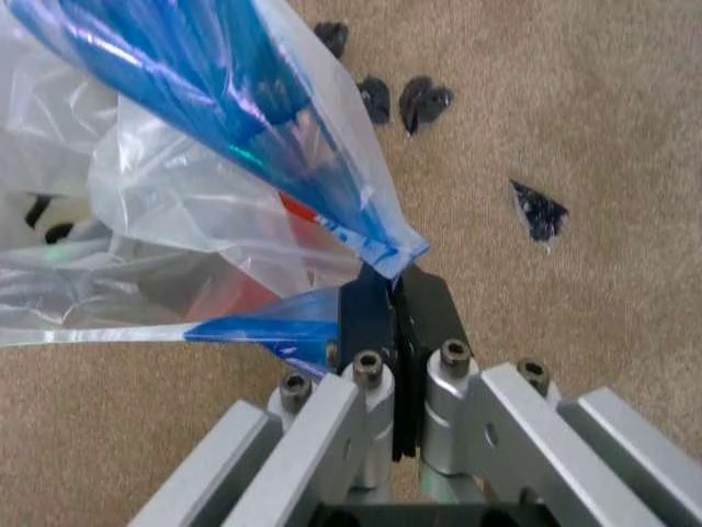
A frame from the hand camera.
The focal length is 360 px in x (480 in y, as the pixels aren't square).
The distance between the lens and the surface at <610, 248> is 35.8 cm.
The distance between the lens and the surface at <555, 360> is 34.9 cm.
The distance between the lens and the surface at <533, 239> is 36.9 cm.
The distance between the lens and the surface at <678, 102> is 37.1 cm.
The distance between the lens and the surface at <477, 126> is 39.9 cm.
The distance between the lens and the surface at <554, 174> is 37.9 cm.
